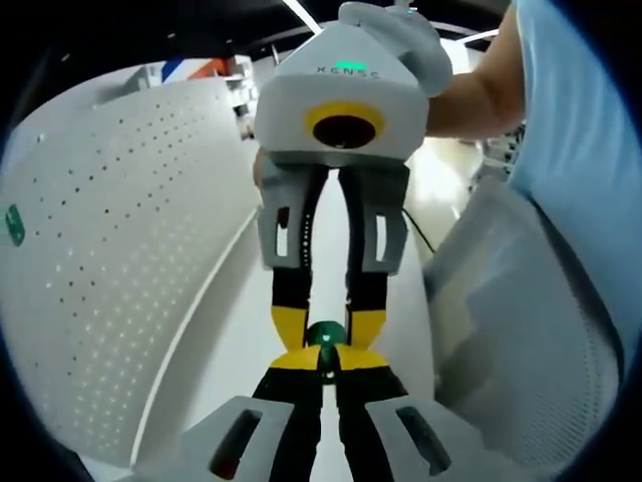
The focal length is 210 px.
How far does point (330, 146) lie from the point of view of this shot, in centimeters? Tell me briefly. In this image, the depth of point (330, 146) is roughly 8 centimeters.
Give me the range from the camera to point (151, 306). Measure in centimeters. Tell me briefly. The depth of point (151, 306) is 23 centimeters.
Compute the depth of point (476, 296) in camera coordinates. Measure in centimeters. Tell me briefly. Point (476, 296) lies at roughly 20 centimeters from the camera.
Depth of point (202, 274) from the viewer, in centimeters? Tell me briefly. From the viewpoint of this photo, point (202, 274) is 35 centimeters away.
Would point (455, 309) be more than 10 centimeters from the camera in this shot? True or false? true
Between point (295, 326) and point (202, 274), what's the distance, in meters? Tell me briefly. The distance from point (295, 326) to point (202, 274) is 0.32 meters.
